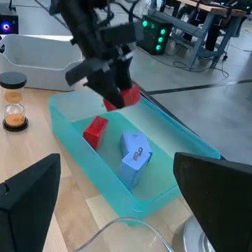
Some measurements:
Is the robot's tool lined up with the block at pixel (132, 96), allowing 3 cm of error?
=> No
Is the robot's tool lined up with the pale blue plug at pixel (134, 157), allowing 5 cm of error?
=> No
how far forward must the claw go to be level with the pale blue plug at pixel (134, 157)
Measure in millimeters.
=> Approximately 199 mm
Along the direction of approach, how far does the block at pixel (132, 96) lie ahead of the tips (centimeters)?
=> Approximately 30.7 cm
